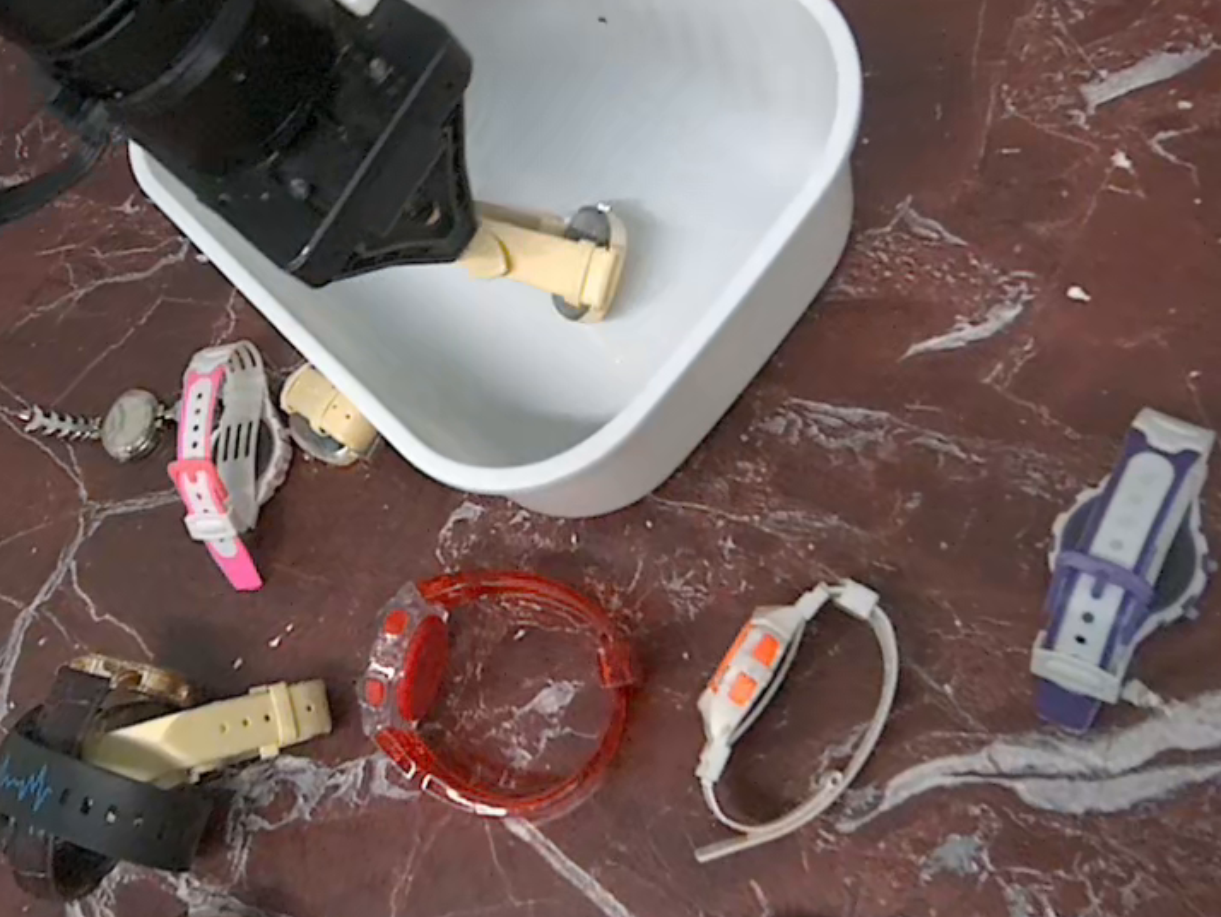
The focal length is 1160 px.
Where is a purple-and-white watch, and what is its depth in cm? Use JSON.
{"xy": [1129, 538], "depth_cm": 25.5}
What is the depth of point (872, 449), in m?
0.326
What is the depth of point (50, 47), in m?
0.232
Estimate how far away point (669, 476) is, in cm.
34.0
